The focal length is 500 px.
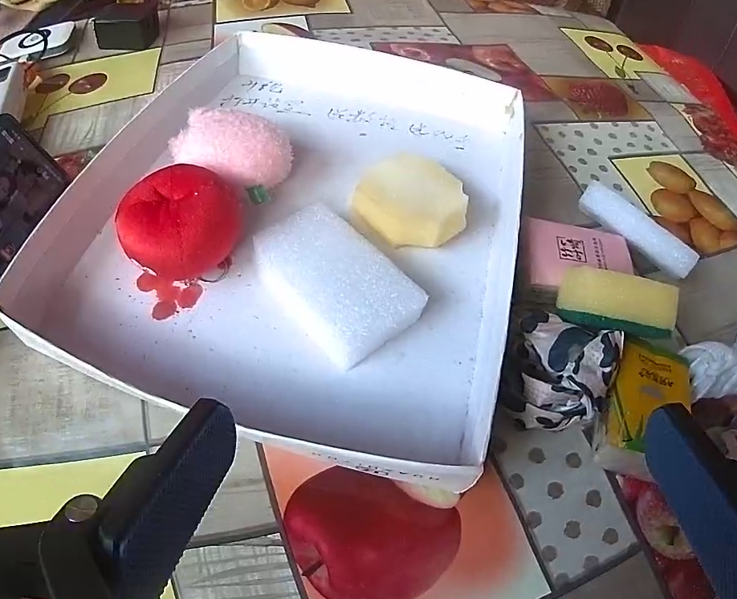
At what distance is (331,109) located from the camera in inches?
14.75

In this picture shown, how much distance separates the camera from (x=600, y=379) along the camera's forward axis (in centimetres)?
21.5

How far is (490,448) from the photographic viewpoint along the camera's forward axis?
9.08 inches

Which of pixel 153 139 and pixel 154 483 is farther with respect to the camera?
pixel 153 139

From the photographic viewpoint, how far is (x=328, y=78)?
15.17 inches

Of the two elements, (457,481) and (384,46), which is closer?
(457,481)

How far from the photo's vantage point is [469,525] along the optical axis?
0.207m

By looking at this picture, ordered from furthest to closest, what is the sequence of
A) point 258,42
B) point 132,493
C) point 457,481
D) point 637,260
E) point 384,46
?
point 384,46, point 258,42, point 637,260, point 457,481, point 132,493

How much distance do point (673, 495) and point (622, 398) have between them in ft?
0.482

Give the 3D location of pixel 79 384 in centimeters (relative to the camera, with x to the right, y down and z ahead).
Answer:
(-15.3, 4.5, 22.6)

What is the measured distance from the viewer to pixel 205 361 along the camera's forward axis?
0.241m

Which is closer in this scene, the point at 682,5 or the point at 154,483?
the point at 154,483

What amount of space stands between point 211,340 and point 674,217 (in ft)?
1.181

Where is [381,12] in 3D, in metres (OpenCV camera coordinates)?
(0.006, -0.335, 0.512)

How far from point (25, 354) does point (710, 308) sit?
0.446 metres

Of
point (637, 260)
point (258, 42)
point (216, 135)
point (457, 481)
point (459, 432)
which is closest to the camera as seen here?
point (457, 481)

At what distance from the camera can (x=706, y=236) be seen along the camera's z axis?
1.115ft

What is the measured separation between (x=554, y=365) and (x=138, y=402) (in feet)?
0.677

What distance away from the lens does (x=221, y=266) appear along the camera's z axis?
0.900 feet

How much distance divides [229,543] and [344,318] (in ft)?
0.395

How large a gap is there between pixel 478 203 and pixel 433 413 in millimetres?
156

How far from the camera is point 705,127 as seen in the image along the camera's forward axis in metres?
0.440

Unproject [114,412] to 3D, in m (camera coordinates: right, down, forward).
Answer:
(-0.129, 0.057, 0.221)
